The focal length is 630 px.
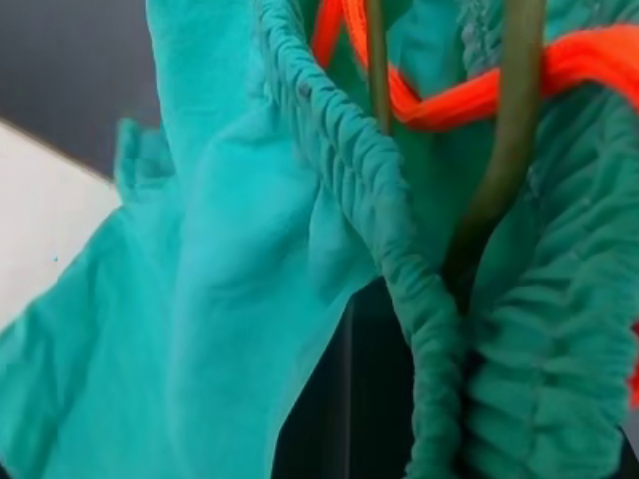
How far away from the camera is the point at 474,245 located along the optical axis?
0.068 m

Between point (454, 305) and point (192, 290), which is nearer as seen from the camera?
point (454, 305)

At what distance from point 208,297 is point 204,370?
0.014m

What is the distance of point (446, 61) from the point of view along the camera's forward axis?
4.11 inches

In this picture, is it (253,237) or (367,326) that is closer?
(367,326)

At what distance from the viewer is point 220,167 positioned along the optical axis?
122 mm

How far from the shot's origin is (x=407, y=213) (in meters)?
0.070

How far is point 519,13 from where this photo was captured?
62mm

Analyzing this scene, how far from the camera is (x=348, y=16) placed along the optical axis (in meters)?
0.106

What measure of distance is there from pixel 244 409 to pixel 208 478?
1.7 centimetres

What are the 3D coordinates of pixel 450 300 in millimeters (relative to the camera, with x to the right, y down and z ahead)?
(14, 6, 65)

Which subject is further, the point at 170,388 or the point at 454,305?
the point at 170,388

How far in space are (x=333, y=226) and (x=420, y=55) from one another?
3.7cm

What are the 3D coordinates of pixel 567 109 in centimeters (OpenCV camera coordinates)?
(2.5, -1.3, 6.1)

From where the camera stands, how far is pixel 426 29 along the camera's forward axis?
0.108m

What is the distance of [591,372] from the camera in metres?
0.055

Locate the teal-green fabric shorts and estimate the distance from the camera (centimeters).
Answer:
[319,253], 10.1 centimeters

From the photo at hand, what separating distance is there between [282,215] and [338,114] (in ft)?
0.114
